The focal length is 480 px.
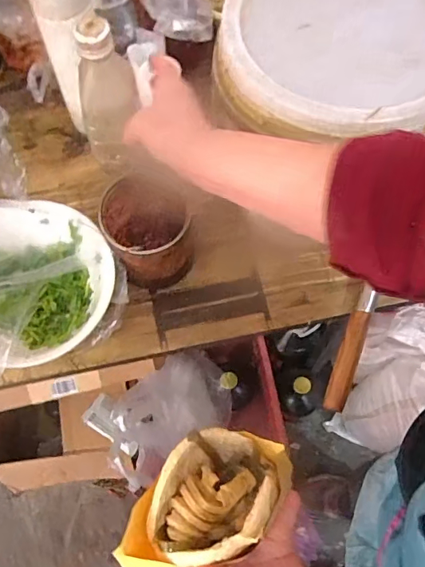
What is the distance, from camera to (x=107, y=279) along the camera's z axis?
1.761 ft

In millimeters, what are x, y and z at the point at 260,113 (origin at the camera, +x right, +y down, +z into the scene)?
(41, -141, 445)

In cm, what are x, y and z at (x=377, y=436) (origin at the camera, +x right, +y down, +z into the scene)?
(40.1, 37.5, 111.1)

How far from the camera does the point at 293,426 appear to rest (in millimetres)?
1143

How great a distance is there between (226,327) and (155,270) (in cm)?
10.7

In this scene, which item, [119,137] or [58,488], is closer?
[119,137]

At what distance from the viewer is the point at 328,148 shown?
388mm

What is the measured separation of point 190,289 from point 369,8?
328 mm

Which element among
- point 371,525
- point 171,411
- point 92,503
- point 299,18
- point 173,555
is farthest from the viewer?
point 92,503

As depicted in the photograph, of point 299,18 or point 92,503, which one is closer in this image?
point 299,18

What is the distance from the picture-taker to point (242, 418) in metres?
1.031

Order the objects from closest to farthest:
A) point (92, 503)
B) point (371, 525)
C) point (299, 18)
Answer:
point (299, 18), point (371, 525), point (92, 503)

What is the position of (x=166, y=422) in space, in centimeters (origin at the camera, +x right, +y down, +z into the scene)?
(-8.5, 25.8, 84.1)

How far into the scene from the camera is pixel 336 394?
1.721 ft

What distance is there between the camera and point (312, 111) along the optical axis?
41.7cm

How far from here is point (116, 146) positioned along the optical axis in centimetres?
55.3

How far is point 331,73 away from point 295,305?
243mm

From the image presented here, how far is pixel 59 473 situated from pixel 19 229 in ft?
2.315

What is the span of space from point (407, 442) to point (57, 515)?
96.1 centimetres

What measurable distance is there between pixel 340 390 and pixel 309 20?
0.361m

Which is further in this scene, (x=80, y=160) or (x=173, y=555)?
(x=80, y=160)

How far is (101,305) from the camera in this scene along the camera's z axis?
0.532m

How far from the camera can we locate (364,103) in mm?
433
